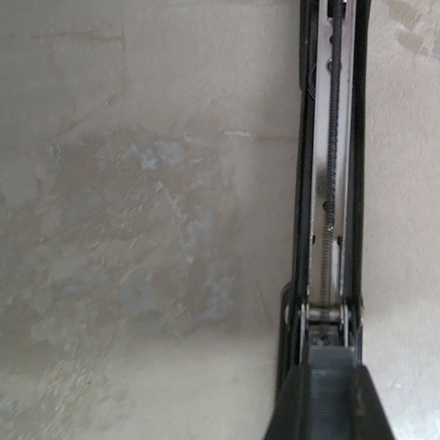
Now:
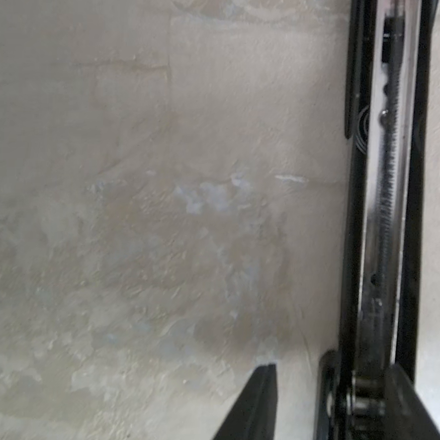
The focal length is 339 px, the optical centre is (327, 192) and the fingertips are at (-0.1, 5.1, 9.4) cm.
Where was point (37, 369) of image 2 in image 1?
out of view
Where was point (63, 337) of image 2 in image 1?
[22, 292]
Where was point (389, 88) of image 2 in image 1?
[334, 39]
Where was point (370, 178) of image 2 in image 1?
[319, 119]
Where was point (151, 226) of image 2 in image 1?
[108, 182]
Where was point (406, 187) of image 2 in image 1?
[351, 125]
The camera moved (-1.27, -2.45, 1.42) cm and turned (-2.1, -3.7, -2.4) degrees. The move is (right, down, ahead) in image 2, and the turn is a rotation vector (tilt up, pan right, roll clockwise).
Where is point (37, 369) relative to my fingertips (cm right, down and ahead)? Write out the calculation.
Same point in image 1: out of view, so can't triangulate
Estimated depth ≈ 12.9 cm
Right of the camera ≈ -11.0 cm
Down from the camera ≈ 6.4 cm
From the fingertips = (right, down, depth) - fingertips = (-11.0, 6.4, 12.9) - (-0.1, 5.1, 9.4) = (-10.9, 1.3, 3.5) cm
Between the fingers? no
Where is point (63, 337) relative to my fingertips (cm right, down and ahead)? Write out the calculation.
Same point in image 1: (22, 292)
Lens distortion: small
With the camera's turn undone = (22, 292) rotated by (2.1, 3.7, 2.4) degrees = (59, 262)
Disparity in y = 262 - 337 = -75 px
Pixels from centre = 262 - 192 = 70 px
Depth = (focal length · move down - pixels from centre · move ahead) / disparity = (339 · (-2.45) - 70 · 1.42) / (-75) = (-830.55 - 99.4) / (-75) = -929.95 / (-75) = 12.4 cm
Right of the camera ≈ -9.7 cm
Down from the camera ≈ 5.0 cm
From the fingertips = (right, down, depth) - fingertips = (-9.7, 5.0, 12.4) - (-0.1, 5.1, 9.4) = (-9.6, -0.1, 3.0) cm
Between the fingers? no
